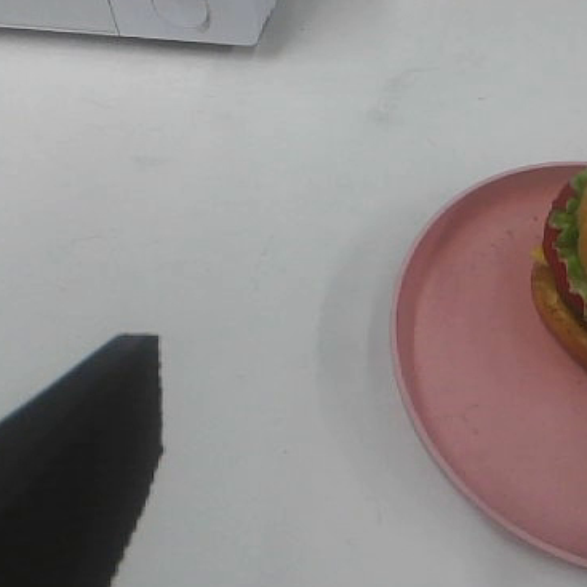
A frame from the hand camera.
**Would a 10 centimetres advance of the TCP along its approach vector fall short of the pink plate @ 507,413? Yes or no?**
yes

**Would a 100 centimetres advance of the TCP along its approach vector fall short of the round button @ 181,3? Yes or no?**
no

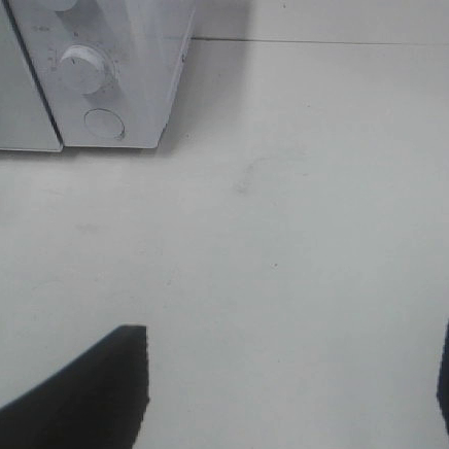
**Would a 20 centimetres advance of the TCP along its approach vector fall short of the microwave @ 64,72? Yes or no?**
yes

**Would a 20 centimetres advance of the TCP along its approach vector fall short of the round button @ 84,69? Yes or no?**
yes

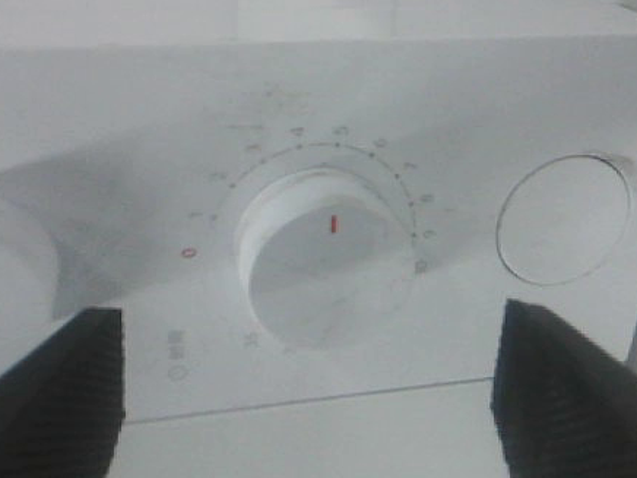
**Would a 7 centimetres advance of the TCP along its approach vector fall short of the round button @ 326,259? Yes or no?**
no

